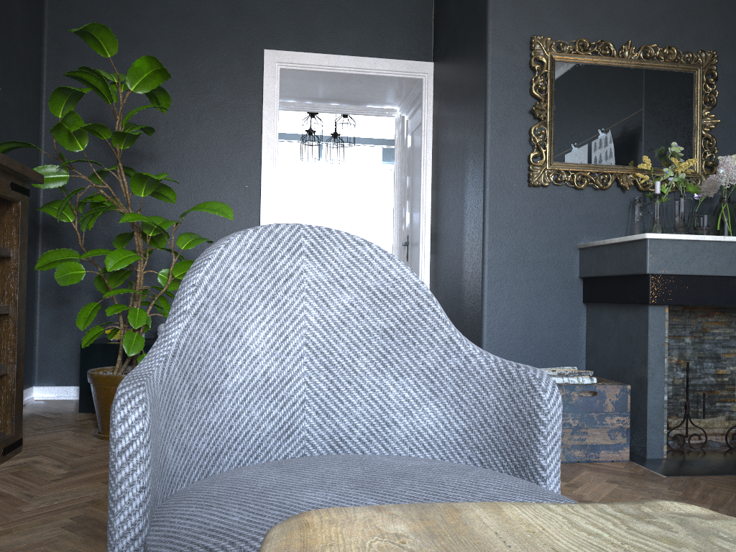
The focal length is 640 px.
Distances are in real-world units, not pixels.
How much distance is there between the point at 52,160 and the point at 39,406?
4.96ft

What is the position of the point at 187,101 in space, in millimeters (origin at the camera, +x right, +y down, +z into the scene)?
(-1167, -1191, 4116)

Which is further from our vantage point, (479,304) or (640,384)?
(479,304)

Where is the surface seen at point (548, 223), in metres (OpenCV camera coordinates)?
(0.93, -0.32, 3.28)

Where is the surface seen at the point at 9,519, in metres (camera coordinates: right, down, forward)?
(-1.06, 0.69, 1.88)

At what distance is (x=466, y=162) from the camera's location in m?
3.54

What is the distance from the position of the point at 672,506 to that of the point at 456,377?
2.17ft

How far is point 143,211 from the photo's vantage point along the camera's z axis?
407 centimetres

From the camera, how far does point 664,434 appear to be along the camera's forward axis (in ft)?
9.09

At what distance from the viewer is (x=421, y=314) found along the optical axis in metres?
1.12

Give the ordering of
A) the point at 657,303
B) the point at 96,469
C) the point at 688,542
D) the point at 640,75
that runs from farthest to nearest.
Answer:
1. the point at 640,75
2. the point at 657,303
3. the point at 96,469
4. the point at 688,542

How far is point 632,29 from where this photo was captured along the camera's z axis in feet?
11.0

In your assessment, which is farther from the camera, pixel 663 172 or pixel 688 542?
pixel 663 172

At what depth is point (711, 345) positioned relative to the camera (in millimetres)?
3359

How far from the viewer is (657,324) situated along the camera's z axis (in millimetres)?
2759

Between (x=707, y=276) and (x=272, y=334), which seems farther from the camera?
(x=707, y=276)

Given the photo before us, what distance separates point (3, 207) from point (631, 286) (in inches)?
107

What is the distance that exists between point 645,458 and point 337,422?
2106 mm

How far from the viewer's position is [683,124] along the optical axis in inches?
133

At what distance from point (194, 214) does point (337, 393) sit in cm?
324

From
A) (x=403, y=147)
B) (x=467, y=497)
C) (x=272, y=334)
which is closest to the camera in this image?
(x=467, y=497)

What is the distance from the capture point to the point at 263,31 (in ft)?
13.8

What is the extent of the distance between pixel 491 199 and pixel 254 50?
200 centimetres
